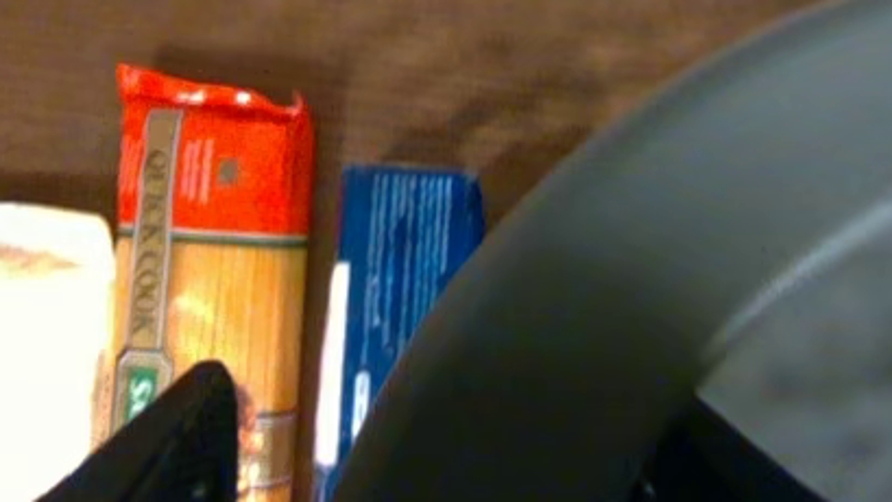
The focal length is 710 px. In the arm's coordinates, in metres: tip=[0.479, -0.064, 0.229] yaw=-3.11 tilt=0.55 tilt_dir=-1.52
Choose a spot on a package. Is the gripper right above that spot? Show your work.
Package: pixel (217, 145)
Spot straight below the gripper: (454, 271)
Error right in the image ≈ -0.104 m
Error up in the image ≈ 0.055 m
Image right, in the arm's axes = (cos(yaw), sin(yaw)) = (cos(-3.11), sin(-3.11)) = (-1.000, -0.032)
Image up, in the arm's axes = (-sin(yaw), cos(yaw)) = (0.032, -1.000)
Move = error right × image right + error up × image up = -0.104 × (-1.000, -0.032) + 0.055 × (0.032, -1.000) = (0.106, -0.052) m
Goal = tip + move = (0.479, -0.064) + (0.106, -0.052) = (0.585, -0.116) m
Distance to move = √(0.106² + (-0.052)²) = 0.118 m
Lined up (within 0.02 m)? 0.118 ≥ 0.02, so no
